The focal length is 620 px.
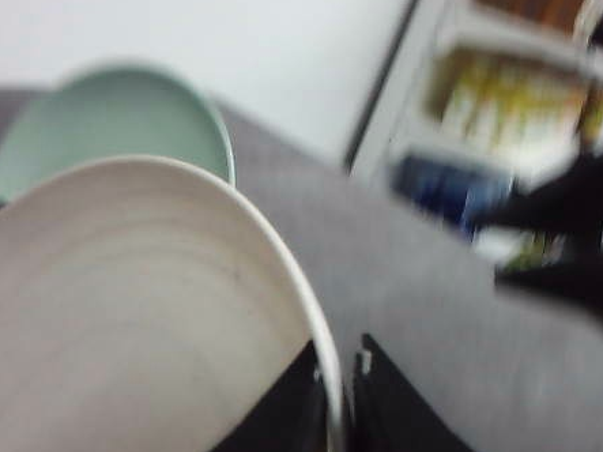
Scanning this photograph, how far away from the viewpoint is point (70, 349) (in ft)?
0.67

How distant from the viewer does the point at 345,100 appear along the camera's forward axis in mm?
1533

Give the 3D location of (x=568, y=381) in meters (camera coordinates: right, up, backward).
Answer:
(0.272, -0.159, -0.622)

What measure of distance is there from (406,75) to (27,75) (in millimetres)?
1011

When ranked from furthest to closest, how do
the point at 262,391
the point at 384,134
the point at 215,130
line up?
the point at 384,134, the point at 215,130, the point at 262,391

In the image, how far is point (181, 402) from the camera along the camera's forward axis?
0.18m

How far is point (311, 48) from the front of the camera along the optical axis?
4.292 feet

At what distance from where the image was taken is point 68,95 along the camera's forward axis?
1.505ft

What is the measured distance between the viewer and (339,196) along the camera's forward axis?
0.88 m

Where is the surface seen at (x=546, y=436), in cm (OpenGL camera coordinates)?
(21.1, -18.2, -52.9)

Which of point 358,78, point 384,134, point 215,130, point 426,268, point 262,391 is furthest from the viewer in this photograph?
point 384,134

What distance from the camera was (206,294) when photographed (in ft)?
0.57

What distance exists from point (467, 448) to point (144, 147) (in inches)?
15.93

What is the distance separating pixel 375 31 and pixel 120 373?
1.40 metres

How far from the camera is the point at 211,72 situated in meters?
1.11

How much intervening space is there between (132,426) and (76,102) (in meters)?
0.33

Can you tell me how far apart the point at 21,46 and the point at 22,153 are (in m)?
0.41

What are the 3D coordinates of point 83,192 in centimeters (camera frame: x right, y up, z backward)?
(-6.6, 1.0, -19.4)

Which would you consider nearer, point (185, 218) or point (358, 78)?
point (185, 218)

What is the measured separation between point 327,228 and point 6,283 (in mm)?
577

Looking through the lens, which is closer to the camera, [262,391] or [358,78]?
[262,391]

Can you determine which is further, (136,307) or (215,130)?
(215,130)

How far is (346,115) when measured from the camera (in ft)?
5.14
